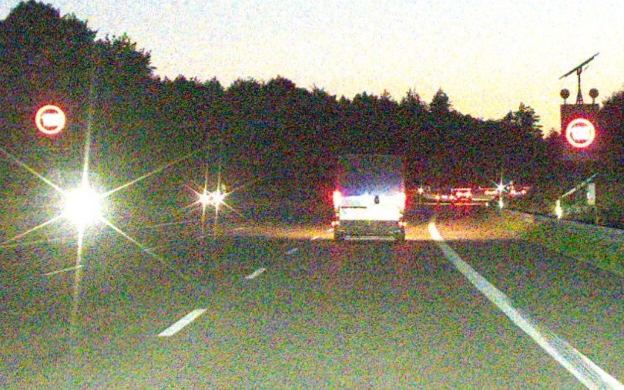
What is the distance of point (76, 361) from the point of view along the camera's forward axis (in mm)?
22534

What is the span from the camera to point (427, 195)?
238ft

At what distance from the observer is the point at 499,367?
72.9ft

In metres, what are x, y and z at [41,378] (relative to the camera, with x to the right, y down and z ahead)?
(-2.08, 1.41, 20.36)

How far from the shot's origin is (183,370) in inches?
847

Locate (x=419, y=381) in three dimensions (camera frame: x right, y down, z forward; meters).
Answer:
(0.84, 1.44, 20.47)

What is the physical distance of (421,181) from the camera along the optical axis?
72.5 metres

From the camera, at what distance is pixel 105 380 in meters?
20.4

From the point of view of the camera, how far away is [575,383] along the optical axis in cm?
2025

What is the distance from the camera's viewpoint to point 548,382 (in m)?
20.5

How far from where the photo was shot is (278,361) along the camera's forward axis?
22732mm
